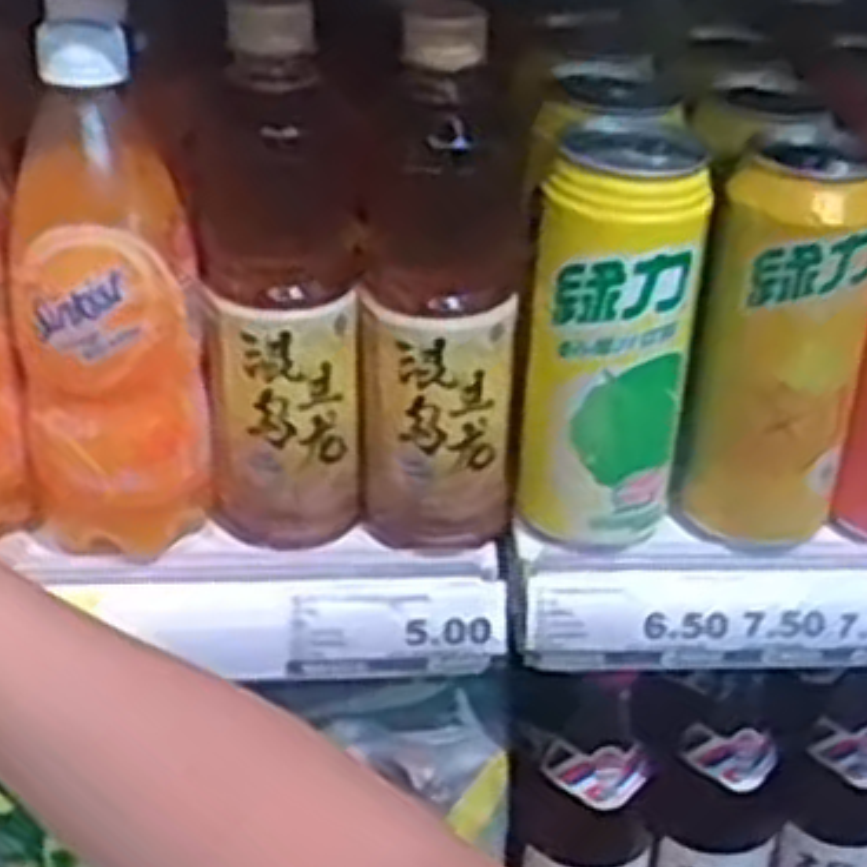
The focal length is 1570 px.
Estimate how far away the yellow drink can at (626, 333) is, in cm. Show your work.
Edges: (637, 122), (589, 550)
Actual size ≈ 17.3 cm
Size in the image = √((637 - 589)² + (550 - 122)²) = 431 px
Depth = focal length · actual size / size in the image = 1570 · 17.3 / 431 = 63.0 cm
